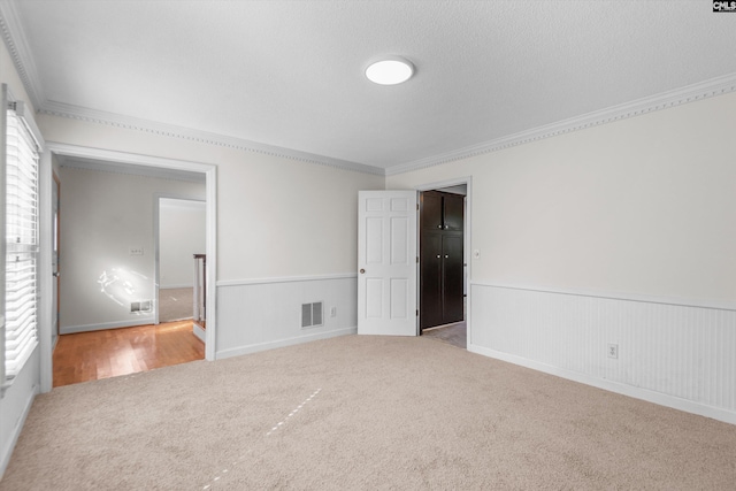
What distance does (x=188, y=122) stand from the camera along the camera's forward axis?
11.2 ft

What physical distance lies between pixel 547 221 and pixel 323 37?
266 centimetres

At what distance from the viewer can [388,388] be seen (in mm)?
3025

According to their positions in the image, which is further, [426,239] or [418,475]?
[426,239]

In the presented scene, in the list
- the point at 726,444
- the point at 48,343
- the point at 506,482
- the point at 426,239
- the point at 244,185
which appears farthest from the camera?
the point at 426,239

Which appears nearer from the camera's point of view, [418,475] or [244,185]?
[418,475]

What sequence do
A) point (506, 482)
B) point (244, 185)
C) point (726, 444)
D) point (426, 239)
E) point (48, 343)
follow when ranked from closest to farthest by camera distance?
point (506, 482) → point (726, 444) → point (48, 343) → point (244, 185) → point (426, 239)

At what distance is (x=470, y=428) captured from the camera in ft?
7.73

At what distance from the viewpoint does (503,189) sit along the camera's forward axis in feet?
12.7

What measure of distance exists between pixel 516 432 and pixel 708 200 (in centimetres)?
217

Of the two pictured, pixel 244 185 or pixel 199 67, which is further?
pixel 244 185

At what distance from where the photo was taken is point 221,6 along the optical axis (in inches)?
69.6

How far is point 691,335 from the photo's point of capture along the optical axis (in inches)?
103

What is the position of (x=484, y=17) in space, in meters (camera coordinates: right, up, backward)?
(0.61, 1.19, -1.85)

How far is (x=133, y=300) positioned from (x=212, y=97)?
395 cm

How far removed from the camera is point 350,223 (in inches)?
197

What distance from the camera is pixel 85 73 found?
8.04 ft

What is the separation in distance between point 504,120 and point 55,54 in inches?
134

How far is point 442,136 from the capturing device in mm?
3783

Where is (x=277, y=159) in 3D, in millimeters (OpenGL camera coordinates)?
(-1085, 1037, -4281)

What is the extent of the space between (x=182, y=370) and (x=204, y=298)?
1598 millimetres

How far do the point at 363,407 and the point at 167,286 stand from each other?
9.33 meters

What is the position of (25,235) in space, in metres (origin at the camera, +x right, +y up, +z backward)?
(-2.37, 0.07, -2.47)
